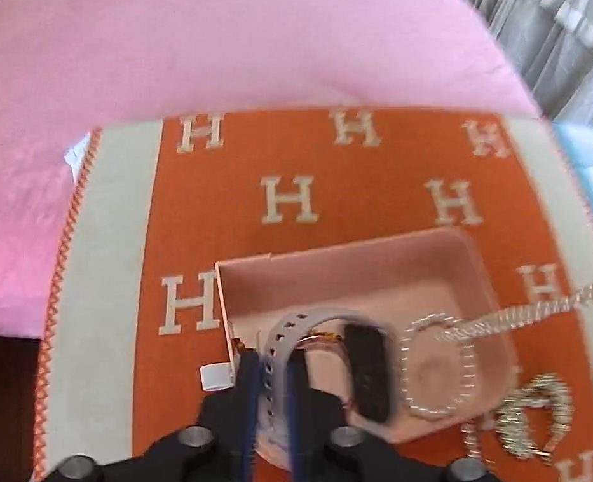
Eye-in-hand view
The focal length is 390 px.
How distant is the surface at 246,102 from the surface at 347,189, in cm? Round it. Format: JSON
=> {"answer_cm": 32}
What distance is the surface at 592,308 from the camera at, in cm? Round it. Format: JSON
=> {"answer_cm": 30}
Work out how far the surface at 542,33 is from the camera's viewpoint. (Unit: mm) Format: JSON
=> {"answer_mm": 1128}
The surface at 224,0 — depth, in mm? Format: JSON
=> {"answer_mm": 771}
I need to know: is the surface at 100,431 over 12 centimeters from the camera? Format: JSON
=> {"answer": true}
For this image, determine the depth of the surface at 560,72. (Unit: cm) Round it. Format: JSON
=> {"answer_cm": 111}
